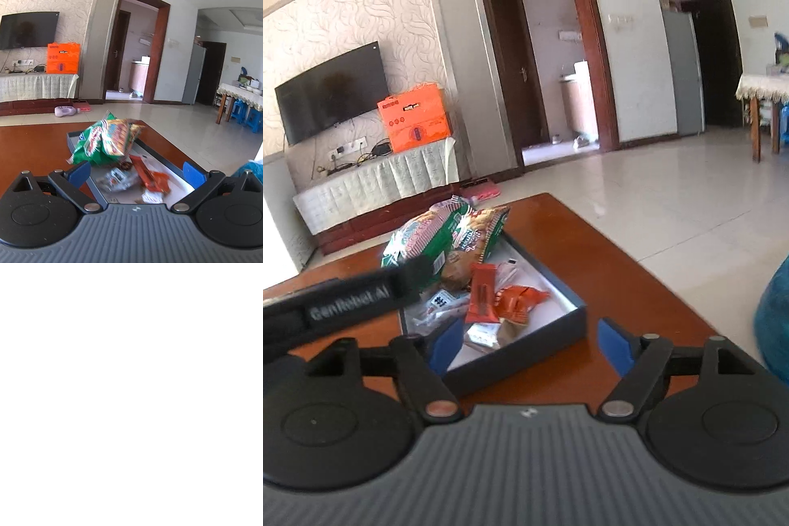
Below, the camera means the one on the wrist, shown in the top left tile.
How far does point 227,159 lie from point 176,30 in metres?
2.55

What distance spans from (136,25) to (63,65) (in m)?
2.66

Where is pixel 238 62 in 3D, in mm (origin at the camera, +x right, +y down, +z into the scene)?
(3046, -1954, 3162)

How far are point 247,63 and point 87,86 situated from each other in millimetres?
4125

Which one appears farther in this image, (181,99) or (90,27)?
(181,99)

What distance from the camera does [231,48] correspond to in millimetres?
3257

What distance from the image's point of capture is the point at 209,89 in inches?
158.35

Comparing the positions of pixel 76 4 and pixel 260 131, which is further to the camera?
pixel 260 131

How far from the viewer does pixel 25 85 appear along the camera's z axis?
1.43m

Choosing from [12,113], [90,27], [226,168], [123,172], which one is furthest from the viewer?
[90,27]

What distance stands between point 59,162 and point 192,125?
213.0 cm

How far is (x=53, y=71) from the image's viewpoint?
1.56m

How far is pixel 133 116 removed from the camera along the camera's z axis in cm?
212.4

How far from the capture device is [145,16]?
311.2 centimetres

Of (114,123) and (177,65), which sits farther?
(177,65)

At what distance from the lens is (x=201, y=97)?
4301 mm

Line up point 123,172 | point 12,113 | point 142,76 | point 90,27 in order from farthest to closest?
point 142,76, point 90,27, point 12,113, point 123,172

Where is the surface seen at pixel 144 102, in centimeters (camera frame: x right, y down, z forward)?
(25.1, -58.2, 299.2)

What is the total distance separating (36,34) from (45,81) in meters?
0.78

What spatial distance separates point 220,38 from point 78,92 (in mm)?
4471

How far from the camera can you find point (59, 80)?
161.0 cm

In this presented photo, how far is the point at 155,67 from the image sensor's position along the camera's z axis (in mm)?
2645

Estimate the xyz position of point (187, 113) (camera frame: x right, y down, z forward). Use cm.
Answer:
(108.4, -34.8, 277.5)
